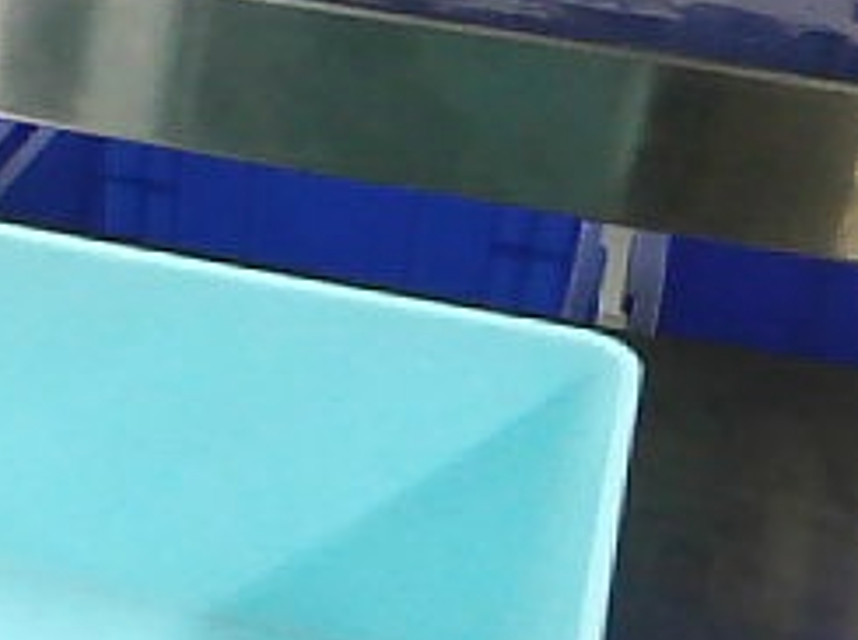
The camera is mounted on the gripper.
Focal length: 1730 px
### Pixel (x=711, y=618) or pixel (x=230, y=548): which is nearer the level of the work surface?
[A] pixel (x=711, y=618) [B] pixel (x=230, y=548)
A

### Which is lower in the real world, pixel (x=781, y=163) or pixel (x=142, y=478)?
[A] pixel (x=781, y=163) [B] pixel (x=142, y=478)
B

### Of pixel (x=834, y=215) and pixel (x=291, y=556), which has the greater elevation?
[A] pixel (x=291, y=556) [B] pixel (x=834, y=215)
B

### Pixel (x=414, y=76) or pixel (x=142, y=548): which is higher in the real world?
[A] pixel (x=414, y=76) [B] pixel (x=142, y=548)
A

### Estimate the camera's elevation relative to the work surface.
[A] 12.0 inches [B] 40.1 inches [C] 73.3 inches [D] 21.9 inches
A

